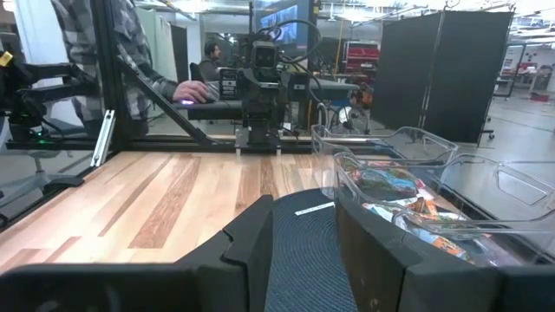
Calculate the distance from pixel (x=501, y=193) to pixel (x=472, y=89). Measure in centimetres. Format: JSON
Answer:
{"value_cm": 401}
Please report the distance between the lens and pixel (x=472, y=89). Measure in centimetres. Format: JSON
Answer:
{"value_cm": 364}
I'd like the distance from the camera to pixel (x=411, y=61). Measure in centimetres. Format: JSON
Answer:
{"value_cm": 398}
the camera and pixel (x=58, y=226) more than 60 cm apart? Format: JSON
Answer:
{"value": false}
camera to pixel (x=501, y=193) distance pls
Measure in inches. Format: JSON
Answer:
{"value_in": 17}
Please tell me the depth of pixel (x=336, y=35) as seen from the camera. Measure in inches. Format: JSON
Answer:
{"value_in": 187}
